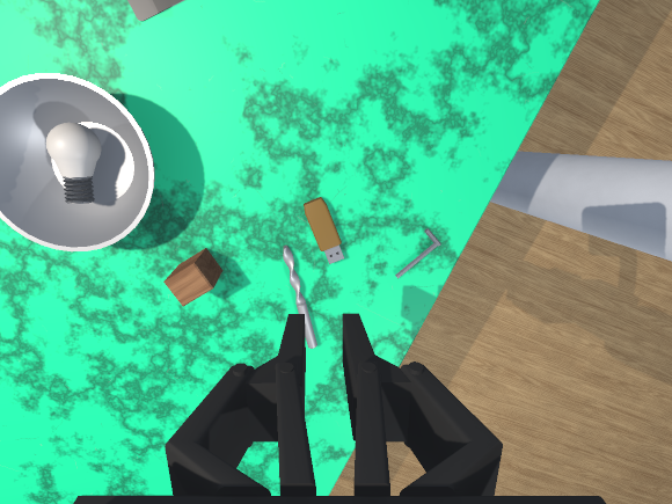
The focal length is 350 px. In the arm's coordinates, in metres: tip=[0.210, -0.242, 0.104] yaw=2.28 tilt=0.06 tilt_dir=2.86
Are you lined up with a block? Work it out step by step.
Block: pixel (194, 277)
Spot straight below the gripper: (310, 253)
Offset right in the picture ~ -0.078 m
Offset up in the picture ~ -0.003 m
Picture right, in the arm's axes = (cos(yaw), sin(yaw)) = (cos(2.28), sin(2.28)) = (-0.651, 0.759)
Picture up, in the arm's axes = (-sin(yaw), cos(yaw)) = (-0.759, -0.651)
Move = offset right * picture right + offset up * picture up = -0.078 * (-0.651, 0.759) + (-0.003) * (-0.759, -0.651) = (0.053, -0.057) m
New position = tip + move = (0.210, -0.242) + (0.053, -0.057) = (0.263, -0.299) m
Length of the move = sqrt(0.053**2 + (-0.057)**2) = 0.078 m
Lined up (within 0.02 m)? 0.078 >= 0.02, so no
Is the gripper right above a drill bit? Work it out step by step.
Drill bit: pixel (299, 298)
Spot straight below the gripper: (310, 253)
Offset right in the picture ~ -0.009 m
Offset up in the picture ~ -0.034 m
Picture right, in the arm's axes = (cos(yaw), sin(yaw)) = (cos(2.28), sin(2.28)) = (-0.651, 0.759)
Picture up, in the arm's axes = (-sin(yaw), cos(yaw)) = (-0.759, -0.651)
Move = offset right * picture right + offset up * picture up = -0.009 * (-0.651, 0.759) + (-0.034) * (-0.759, -0.651) = (0.032, 0.015) m
New position = tip + move = (0.210, -0.242) + (0.032, 0.015) = (0.242, -0.227) m
Length of the move = sqrt(0.032**2 + 0.015**2) = 0.035 m
Lined up (within 0.02 m)? 0.035 >= 0.02, so no
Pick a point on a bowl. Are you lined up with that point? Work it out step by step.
Bowl: pixel (36, 177)
Spot straight below the gripper: (310, 253)
Offset right in the picture ~ -0.182 m
Offset up in the picture ~ 0.061 m
Picture right, in the arm's axes = (cos(yaw), sin(yaw)) = (cos(2.28), sin(2.28)) = (-0.651, 0.759)
Picture up, in the arm's axes = (-sin(yaw), cos(yaw)) = (-0.759, -0.651)
Move = offset right * picture right + offset up * picture up = -0.182 * (-0.651, 0.759) + 0.061 * (-0.759, -0.651) = (0.072, -0.178) m
New position = tip + move = (0.210, -0.242) + (0.072, -0.178) = (0.282, -0.420) m
Length of the move = sqrt(0.072**2 + (-0.178)**2) = 0.192 m
Lined up (within 0.02 m)? 0.192 >= 0.02, so no
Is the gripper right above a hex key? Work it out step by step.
Hex key: pixel (422, 255)
Spot straight below the gripper: (310, 253)
Offset right in the picture ~ 0.084 m
Offset up in the picture ~ -0.004 m
Picture right, in the arm's axes = (cos(yaw), sin(yaw)) = (cos(2.28), sin(2.28)) = (-0.651, 0.759)
Picture up, in the arm's axes = (-sin(yaw), cos(yaw)) = (-0.759, -0.651)
Move = offset right * picture right + offset up * picture up = 0.084 * (-0.651, 0.759) + (-0.004) * (-0.759, -0.651) = (-0.052, 0.066) m
New position = tip + move = (0.210, -0.242) + (-0.052, 0.066) = (0.158, -0.176) m
Length of the move = sqrt((-0.052)**2 + 0.066**2) = 0.084 m
Lined up (within 0.02 m)? 0.084 >= 0.02, so no
